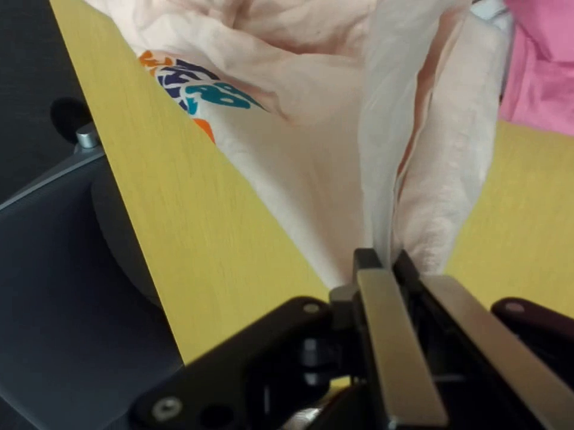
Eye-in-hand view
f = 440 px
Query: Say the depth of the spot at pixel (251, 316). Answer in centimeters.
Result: 70.9 cm
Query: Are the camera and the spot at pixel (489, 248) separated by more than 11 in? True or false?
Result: true
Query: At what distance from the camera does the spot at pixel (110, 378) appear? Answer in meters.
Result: 0.766 m
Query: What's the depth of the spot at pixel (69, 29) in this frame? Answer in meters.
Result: 0.447 m
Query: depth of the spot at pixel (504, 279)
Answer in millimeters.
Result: 557 mm
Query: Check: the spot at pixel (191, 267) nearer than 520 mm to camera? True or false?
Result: false
